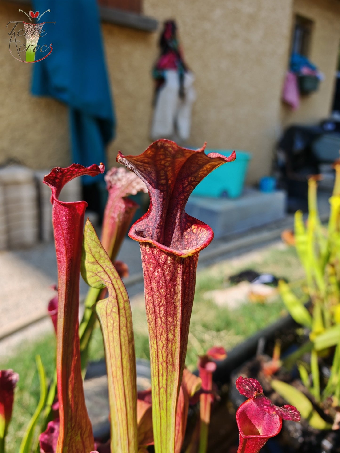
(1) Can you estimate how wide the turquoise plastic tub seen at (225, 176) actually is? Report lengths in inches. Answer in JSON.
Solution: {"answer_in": 18.3}
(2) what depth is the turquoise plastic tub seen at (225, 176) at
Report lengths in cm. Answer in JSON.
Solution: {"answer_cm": 339.0}
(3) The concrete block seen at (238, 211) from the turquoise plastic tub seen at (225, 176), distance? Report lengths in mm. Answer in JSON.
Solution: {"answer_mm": 267}
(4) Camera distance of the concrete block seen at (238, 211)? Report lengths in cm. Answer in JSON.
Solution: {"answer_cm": 331.3}
